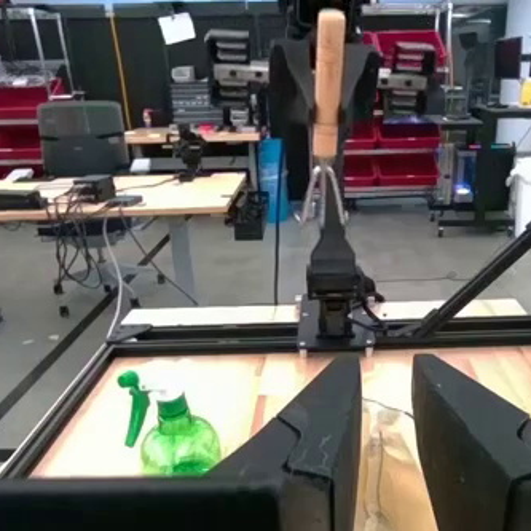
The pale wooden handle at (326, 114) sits 0.280 m from the gripper's fingertips.
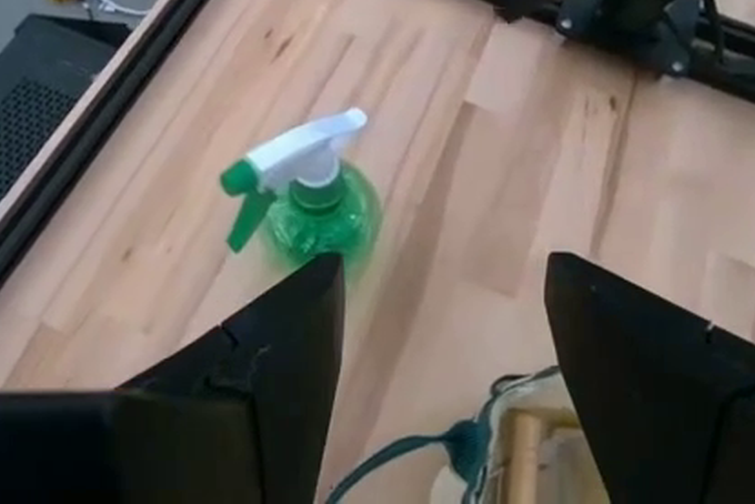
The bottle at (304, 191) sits 0.248 m from the gripper's fingertips.
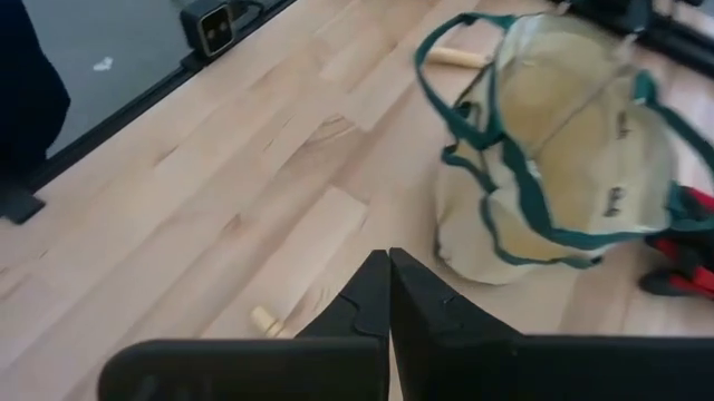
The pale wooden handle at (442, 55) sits 0.407 m from the gripper's fingertips.
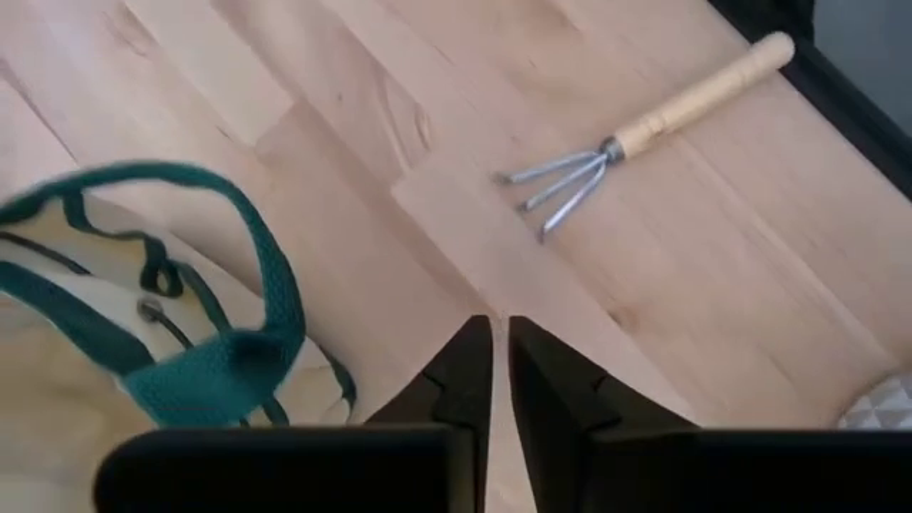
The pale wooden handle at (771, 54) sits 0.229 m from the gripper's fingertips.
